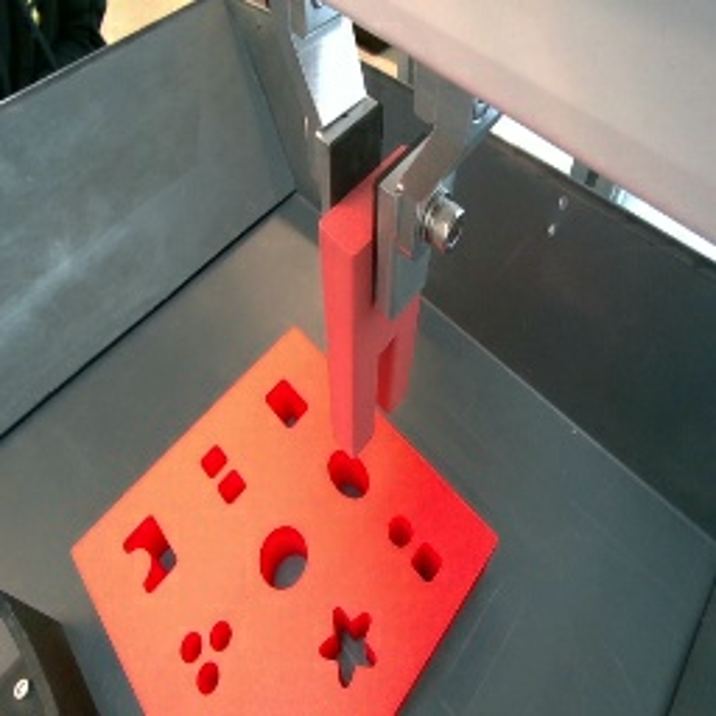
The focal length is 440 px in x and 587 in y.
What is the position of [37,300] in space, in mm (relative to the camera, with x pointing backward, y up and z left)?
(-444, 44, 321)

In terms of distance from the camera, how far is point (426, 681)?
320mm

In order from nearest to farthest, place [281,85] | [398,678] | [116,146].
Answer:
[398,678] → [116,146] → [281,85]

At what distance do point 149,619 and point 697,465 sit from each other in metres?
0.42

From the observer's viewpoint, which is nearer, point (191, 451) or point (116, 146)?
point (191, 451)

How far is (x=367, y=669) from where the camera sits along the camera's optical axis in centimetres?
28.1

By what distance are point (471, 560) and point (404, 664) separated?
71mm

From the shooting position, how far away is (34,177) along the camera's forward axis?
44.7 centimetres

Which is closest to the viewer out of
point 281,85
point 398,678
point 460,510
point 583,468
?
point 398,678

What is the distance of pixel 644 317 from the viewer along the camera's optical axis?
1.103 ft

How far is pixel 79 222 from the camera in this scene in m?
0.46

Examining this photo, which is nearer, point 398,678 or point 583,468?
point 398,678

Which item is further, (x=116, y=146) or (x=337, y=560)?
(x=116, y=146)

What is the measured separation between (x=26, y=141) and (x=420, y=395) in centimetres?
44.8

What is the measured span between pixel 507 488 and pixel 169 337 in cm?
36.6

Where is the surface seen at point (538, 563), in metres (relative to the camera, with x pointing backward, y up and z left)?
(-0.355, -0.126, -0.154)

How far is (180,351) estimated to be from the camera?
469 mm

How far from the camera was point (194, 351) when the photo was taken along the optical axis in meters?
0.47

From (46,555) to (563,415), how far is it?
1.564 feet

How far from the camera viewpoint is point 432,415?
1.386 feet

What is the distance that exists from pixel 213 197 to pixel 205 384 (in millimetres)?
187

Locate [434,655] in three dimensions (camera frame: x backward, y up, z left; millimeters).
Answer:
(-327, -169, -64)

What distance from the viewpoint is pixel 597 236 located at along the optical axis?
1.121 ft
